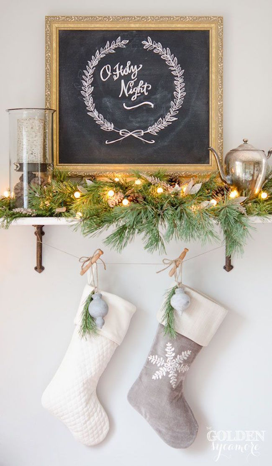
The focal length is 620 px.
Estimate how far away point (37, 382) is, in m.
2.015
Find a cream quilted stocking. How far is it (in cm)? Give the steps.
Position in the image: (88, 372)
Endpoints: (73, 436), (110, 293)
Apparent span = √((110 - 73)² + (436 - 293)²) = 148 px
Physical span ≈ 45.4 cm
Depth = focal length · physical span / apparent span = 620 · 45.4 / 148 = 190.2 cm
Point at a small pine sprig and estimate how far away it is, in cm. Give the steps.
Position in the image: (169, 314)
Endpoints: (169, 337), (170, 288)
Apparent span = √((170 - 169)² + (337 - 288)²) = 49 px
Physical span ≈ 15.1 cm
Depth = focal length · physical span / apparent span = 620 · 15.1 / 49 = 191.1 cm
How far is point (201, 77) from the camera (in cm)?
194.7
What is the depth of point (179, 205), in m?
1.733
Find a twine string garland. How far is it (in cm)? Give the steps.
Position in the image: (128, 264)
Endpoints: (37, 240), (223, 247)
Apparent span = √((223 - 37)² + (247 - 240)²) = 186 px
Physical span ≈ 60.1 cm
Depth = focal length · physical span / apparent span = 620 · 60.1 / 186 = 200.3 cm
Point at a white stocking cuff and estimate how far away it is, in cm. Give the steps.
Position in the image: (198, 318)
Endpoints: (160, 322), (227, 312)
Apparent span = √((227 - 160)² + (322 - 312)²) = 68 px
Physical span ≈ 20.7 cm
Depth = focal length · physical span / apparent span = 620 · 20.7 / 68 = 188.7 cm
